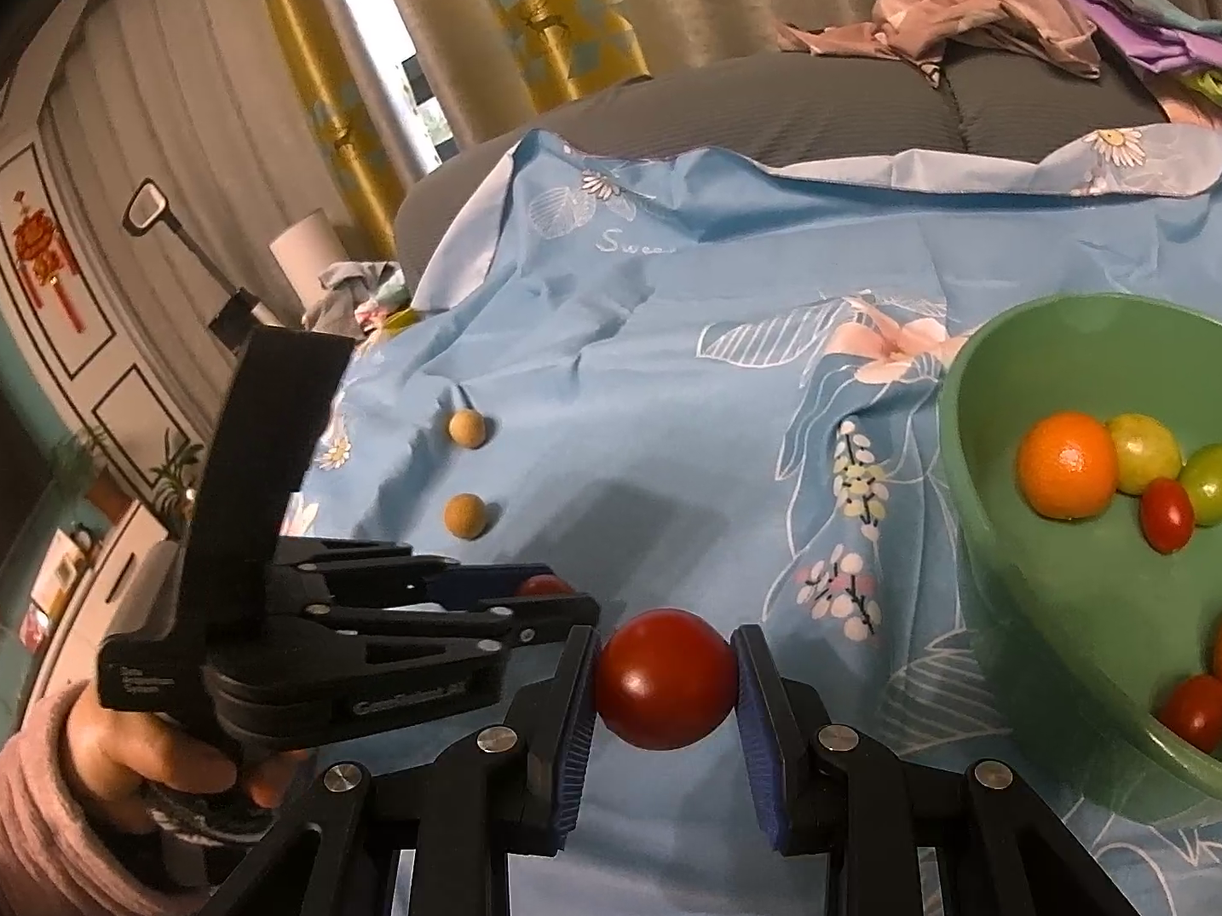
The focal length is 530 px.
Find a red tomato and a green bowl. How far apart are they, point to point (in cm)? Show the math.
Red tomato: pixel (666, 672), depth ≈ 10.2 cm
Green bowl: pixel (1087, 622), depth ≈ 14.2 cm
Gap across the image ≈ 15.3 cm
Depth gap = 14.2 - 10.2 = 4.0 cm
Total distance = √(gap across the image² + depth gap²) = √(15.3² + 4.0²) = 15.8 cm
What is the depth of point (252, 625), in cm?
10.0
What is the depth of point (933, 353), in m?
0.216
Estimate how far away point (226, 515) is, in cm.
9.0
